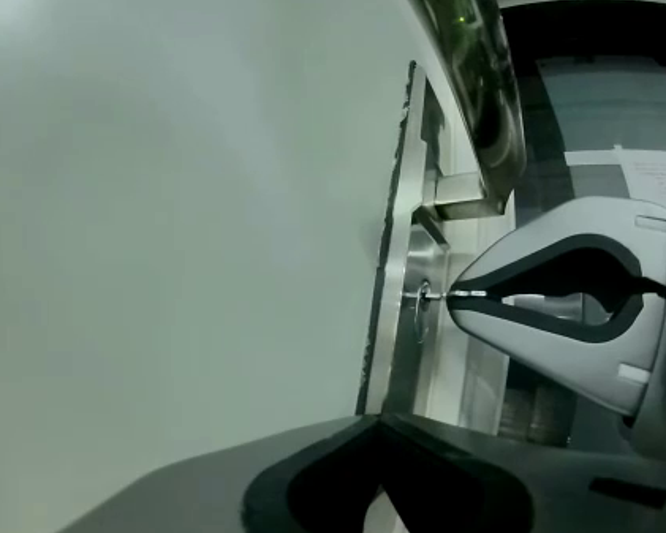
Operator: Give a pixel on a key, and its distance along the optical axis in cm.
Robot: 437,296, 14.3 centimeters
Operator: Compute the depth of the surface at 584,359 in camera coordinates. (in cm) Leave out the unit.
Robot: 6.0
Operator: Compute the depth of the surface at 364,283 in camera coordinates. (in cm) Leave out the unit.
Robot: 11.3
